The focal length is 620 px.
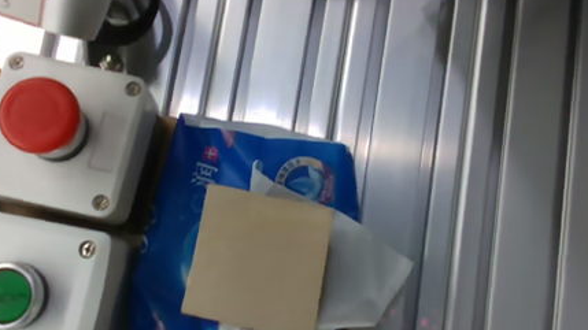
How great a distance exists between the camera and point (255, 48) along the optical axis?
1.268 feet

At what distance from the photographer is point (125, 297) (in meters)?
0.31

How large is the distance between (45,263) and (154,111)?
9.5 centimetres

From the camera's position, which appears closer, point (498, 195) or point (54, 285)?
point (54, 285)

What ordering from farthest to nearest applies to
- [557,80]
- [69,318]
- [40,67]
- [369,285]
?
[557,80]
[369,285]
[40,67]
[69,318]

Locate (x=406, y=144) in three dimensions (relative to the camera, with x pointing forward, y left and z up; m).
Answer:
(0.377, -0.068, 0.012)

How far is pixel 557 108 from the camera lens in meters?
0.39

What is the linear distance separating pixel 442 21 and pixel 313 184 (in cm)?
14.8

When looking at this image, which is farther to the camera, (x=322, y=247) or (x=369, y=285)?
(x=369, y=285)

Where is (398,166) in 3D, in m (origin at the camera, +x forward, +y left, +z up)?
(0.375, -0.062, -0.001)

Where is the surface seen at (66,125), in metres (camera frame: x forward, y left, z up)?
(0.264, 0.098, 0.017)

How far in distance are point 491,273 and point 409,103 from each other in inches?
4.40

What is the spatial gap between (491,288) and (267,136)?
0.16 metres

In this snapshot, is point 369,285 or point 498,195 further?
point 498,195

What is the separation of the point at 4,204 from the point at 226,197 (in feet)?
0.37

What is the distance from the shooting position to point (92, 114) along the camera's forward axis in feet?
0.96

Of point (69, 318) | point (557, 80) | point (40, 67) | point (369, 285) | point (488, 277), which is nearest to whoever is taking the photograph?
point (69, 318)

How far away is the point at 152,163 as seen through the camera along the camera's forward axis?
1.146 feet

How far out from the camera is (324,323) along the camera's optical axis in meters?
0.31

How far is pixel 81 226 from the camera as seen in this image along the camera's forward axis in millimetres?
302

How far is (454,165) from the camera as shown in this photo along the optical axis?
1.234ft

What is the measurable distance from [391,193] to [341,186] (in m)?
0.06

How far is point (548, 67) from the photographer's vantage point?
39.1cm
